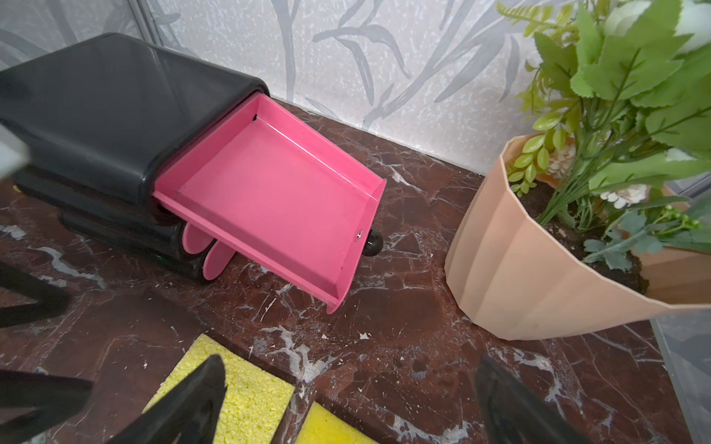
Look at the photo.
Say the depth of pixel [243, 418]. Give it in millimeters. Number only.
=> 244
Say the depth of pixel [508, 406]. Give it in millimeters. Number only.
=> 75
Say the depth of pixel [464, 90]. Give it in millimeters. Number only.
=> 481
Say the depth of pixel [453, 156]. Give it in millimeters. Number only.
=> 572
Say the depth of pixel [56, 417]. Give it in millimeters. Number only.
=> 123
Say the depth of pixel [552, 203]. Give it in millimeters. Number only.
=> 250
